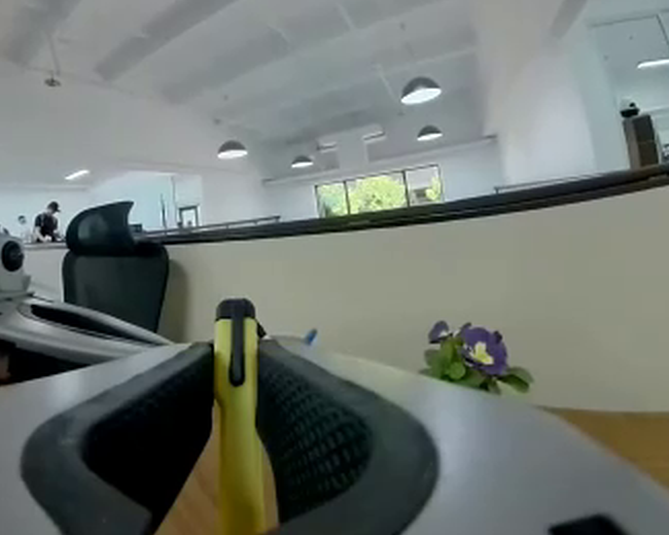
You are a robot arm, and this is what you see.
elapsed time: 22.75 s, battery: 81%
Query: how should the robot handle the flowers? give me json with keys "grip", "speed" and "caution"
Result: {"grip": "light, from the base rather than the petals", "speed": "slow", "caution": "avoid crushing the petals or leaves"}
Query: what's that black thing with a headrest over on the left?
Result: it's an office chair.
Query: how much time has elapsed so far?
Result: 22.75 s have elapsed so far.
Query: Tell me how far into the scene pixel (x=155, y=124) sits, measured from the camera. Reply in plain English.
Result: From the viewpoint of this photo, pixel (x=155, y=124) is 14.1ft away.
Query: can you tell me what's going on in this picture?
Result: a gripper is holding a yellow and black tool in a bright white room with hanging lamps, a black office chair, some purple flowers and a person in the background.
